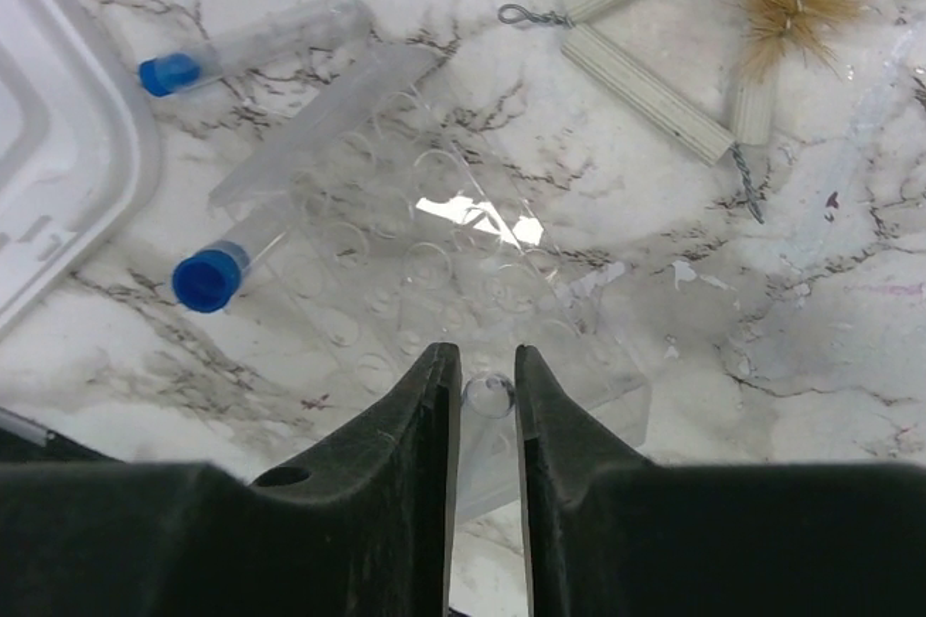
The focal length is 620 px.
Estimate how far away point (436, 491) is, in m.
0.101
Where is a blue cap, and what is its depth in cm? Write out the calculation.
Location: (169, 72)
Edge pixels: (142, 83), (196, 62)
Span in the image = √((196 − 142)² + (83 − 62)²) = 58 px
Physical span ≈ 2.0 cm
Depth = focal length × physical span / span in the image = 620 × 2.0 / 58 = 21.4 cm
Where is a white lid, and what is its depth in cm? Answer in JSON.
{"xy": [27, 115], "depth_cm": 22.4}
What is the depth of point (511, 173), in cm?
19.7
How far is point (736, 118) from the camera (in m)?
0.167
